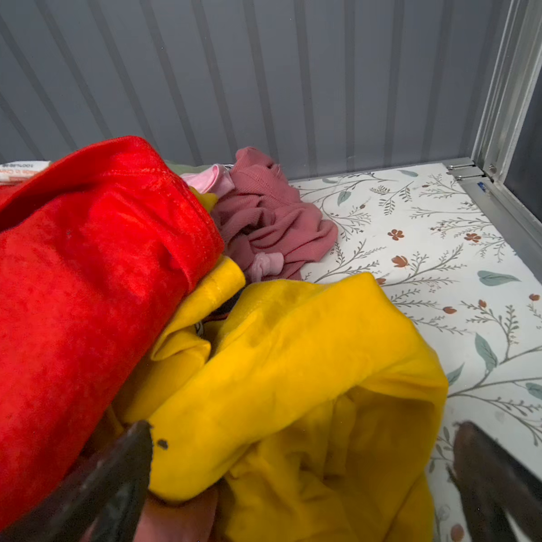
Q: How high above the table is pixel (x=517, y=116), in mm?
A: 41 mm
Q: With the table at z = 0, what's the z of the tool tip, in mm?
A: 107 mm
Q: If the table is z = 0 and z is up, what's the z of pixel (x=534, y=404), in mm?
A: 0 mm
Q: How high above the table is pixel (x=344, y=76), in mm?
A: 106 mm
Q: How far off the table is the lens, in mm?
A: 207 mm
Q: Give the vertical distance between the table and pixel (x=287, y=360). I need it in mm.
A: 85 mm
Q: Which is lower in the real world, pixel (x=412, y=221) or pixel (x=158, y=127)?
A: pixel (x=412, y=221)
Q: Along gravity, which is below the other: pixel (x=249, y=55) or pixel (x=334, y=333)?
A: pixel (x=334, y=333)
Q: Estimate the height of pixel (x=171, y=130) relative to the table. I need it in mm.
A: 73 mm
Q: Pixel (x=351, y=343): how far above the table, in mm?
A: 84 mm
